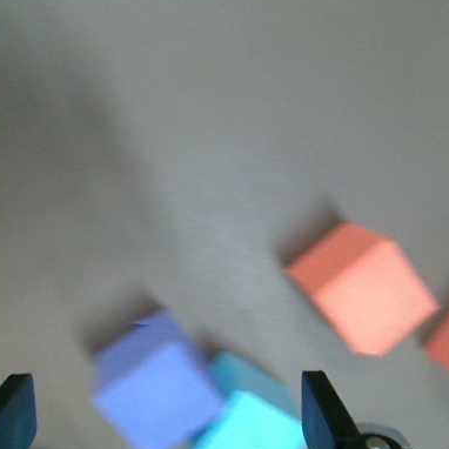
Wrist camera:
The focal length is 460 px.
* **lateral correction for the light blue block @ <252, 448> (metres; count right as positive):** +0.05
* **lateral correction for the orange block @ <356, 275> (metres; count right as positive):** +0.11
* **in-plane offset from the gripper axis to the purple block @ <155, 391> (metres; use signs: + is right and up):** -0.01, -0.06
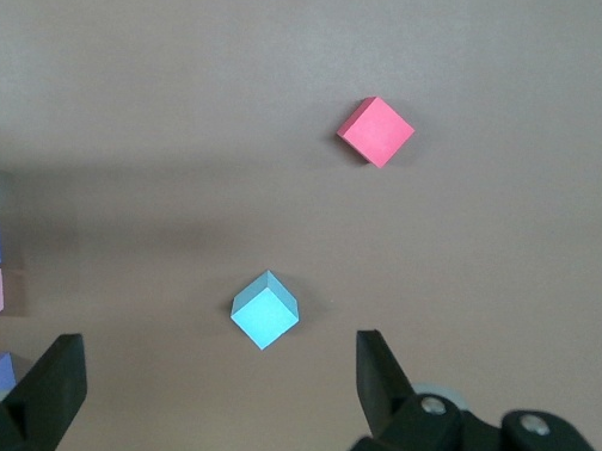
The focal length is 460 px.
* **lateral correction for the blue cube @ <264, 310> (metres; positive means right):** +0.03
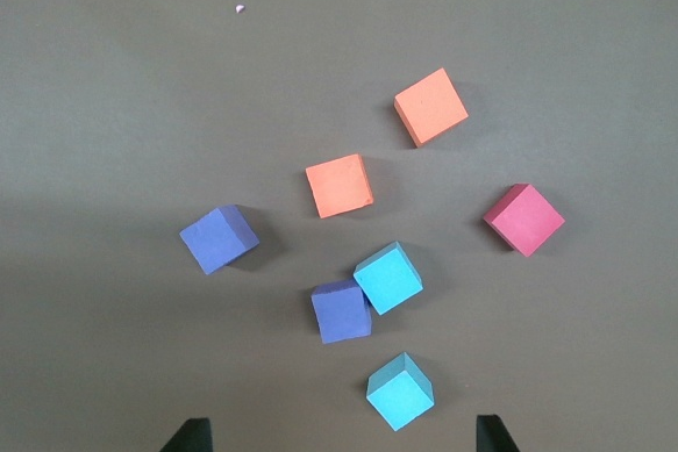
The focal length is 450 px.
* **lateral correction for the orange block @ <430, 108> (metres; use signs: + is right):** +0.07
